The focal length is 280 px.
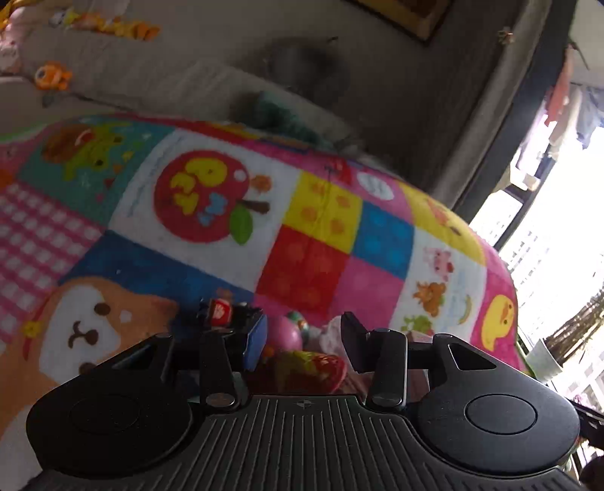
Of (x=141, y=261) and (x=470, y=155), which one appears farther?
(x=470, y=155)

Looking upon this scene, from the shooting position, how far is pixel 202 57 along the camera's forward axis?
812mm

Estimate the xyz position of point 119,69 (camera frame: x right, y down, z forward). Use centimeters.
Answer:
(-71.5, -70.0, 75.9)

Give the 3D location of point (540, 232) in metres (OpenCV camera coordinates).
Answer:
(2.227, -0.161, 1.949)

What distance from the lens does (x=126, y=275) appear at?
0.819ft

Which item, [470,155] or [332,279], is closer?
[332,279]

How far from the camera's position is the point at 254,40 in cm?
92.1

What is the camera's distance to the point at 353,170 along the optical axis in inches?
19.07

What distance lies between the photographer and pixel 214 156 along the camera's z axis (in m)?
0.35

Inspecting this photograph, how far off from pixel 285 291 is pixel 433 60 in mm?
1240

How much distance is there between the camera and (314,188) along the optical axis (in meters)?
0.39

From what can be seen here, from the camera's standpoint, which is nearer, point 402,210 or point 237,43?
point 402,210

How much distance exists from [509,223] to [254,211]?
2.90 metres

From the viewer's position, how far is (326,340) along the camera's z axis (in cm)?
25.7

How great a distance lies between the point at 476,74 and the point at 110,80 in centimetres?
132.7

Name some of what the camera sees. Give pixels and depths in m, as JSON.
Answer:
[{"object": "pink ball", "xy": [283, 332], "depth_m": 0.244}, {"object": "play mat", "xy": [321, 242], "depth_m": 0.368}, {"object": "red strawberry-like toy", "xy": [313, 368], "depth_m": 0.195}]

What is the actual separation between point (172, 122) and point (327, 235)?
0.31 m

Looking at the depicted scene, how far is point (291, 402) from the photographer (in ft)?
0.20
